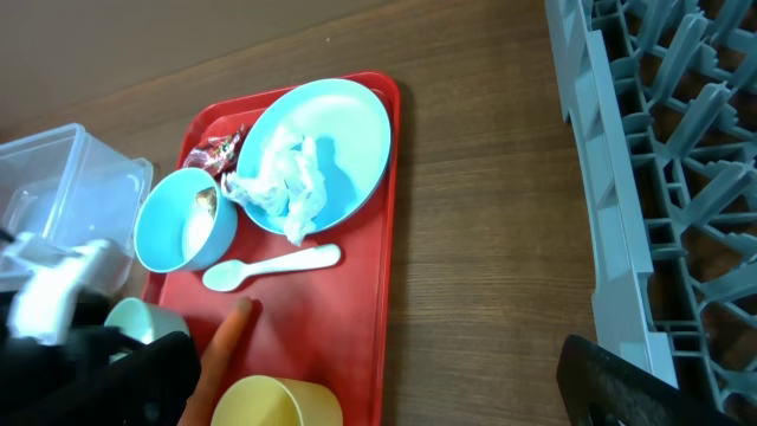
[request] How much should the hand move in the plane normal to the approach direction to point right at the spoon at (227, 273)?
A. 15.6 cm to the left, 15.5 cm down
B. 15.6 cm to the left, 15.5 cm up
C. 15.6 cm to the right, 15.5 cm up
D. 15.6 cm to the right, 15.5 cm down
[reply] A
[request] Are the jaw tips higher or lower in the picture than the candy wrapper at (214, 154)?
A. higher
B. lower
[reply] B
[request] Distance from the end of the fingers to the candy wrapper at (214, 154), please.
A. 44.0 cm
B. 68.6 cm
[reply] A
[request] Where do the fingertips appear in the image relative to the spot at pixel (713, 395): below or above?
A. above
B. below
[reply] A
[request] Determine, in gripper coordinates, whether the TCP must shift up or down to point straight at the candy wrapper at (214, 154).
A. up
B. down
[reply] B
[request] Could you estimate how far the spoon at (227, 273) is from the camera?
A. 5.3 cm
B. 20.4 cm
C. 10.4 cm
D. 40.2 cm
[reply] D
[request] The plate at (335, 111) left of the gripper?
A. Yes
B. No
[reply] A
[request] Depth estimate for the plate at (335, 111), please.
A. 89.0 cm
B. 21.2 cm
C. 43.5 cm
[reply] C
